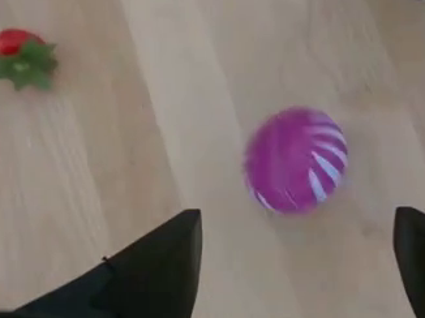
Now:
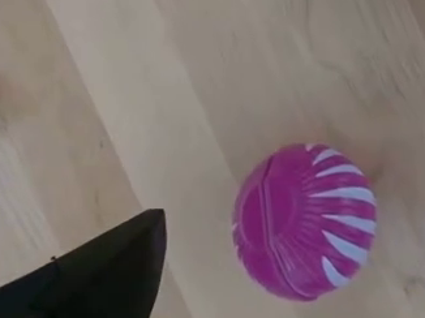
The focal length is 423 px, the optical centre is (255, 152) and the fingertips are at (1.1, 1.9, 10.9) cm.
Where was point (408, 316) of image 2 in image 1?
[365, 253]
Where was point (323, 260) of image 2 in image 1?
[312, 175]
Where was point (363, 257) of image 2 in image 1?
[338, 180]
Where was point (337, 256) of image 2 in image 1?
[322, 174]
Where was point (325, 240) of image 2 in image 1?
[314, 162]
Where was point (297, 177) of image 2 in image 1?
[299, 124]
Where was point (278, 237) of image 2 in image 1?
[281, 160]
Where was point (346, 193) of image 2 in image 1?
[331, 136]
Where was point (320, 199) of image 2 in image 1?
[314, 137]
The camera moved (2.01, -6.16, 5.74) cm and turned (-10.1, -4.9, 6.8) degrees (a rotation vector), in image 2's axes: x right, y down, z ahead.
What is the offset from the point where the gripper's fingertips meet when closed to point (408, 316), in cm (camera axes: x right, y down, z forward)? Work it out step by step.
Same point in image 1: (365, 253)
Lens distortion: small
With the camera's turn undone = (365, 253) rotated by (10.1, 4.9, -6.8) degrees = (408, 163)
Disparity in y = 163 − 316 = -153 px
Pixels from centre = 163 − 152 = 11 px
Depth = (focal length × move down − pixels from centre × move ahead) ÷ disparity = (423 × (-6.16) − 11 × 5.74) ÷ (-153) = (-2605.68 − 63.14) ÷ (-153) = -2668.82 ÷ (-153) = 17.4 cm
Right of the camera = (x − centre x) × depth ÷ focal length = (408 − 255) × 17.4 ÷ 423 = 6.3 cm
Down from the camera = (y − centre y) × depth ÷ focal length = (316 − 152) × 17.4 ÷ 423 = 6.7 cm
From the fingertips = (right, down, depth) − fingertips = (6.3, 6.7, 17.4) − (1.1, 1.9, 10.9) = (5.2, 4.8, 6.5) cm
Would the fingertips close on that exact spot? no
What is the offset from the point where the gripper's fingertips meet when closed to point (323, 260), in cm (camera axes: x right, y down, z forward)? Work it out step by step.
Same point in image 1: (312, 175)
Lens distortion: small
With the camera's turn undone = (312, 175) rotated by (10.1, 4.9, -6.8) degrees = (348, 91)
Disparity in y = 91 − 260 = -169 px
Pixels from centre = 91 − 152 = -61 px
Depth = (focal length × move down − pixels from centre × move ahead) ÷ disparity = (423 × (-6.16) − (-61) × 5.74) ÷ (-169) = (-2605.68 − (-350.14)) ÷ (-169) = -2255.54 ÷ (-169) = 13.3 cm
Right of the camera = (x − centre x) × depth ÷ focal length = (323 − 255) × 13.3 ÷ 423 = 2.1 cm
Down from the camera = (y − centre y) × depth ÷ focal length = (260 − 152) × 13.3 ÷ 423 = 3.4 cm
From the fingertips = (right, down, depth) − fingertips = (2.1, 3.4, 13.3) − (1.1, 1.9, 10.9) = (1.0, 1.5, 2.4) cm
Would the fingertips close on that exact spot? no
